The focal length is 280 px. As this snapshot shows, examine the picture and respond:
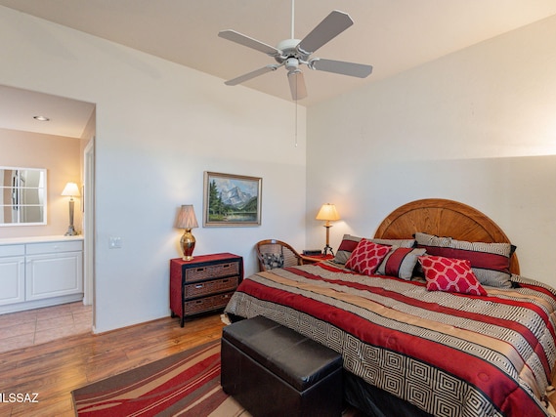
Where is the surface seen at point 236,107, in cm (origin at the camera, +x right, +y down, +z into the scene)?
(-58, -140, 385)

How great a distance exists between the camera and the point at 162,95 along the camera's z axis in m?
3.18

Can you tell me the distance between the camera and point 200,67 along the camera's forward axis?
3362 mm

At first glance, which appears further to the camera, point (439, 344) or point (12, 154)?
point (12, 154)

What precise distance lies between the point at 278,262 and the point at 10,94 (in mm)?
3461

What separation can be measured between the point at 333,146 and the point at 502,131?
201 centimetres

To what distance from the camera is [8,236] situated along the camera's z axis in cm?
372

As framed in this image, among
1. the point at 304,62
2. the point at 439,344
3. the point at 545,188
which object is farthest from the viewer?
the point at 545,188

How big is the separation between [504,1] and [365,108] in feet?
5.58

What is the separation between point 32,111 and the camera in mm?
3011

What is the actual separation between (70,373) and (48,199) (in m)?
2.93

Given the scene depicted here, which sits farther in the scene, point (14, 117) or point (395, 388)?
point (14, 117)

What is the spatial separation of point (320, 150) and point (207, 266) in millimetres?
2535

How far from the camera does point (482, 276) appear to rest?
8.37ft

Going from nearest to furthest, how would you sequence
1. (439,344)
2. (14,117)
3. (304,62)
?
(439,344), (304,62), (14,117)

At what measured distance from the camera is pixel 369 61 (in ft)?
10.6

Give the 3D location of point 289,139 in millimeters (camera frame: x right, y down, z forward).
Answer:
(183, -1131, 4536)

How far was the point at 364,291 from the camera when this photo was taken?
7.59ft

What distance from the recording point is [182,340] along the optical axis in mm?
2752

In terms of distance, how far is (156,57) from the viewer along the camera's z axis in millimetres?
3110

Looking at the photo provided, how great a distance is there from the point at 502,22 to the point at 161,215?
3.89 meters

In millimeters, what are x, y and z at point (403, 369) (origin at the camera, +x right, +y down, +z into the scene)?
(651, 843, 1485)
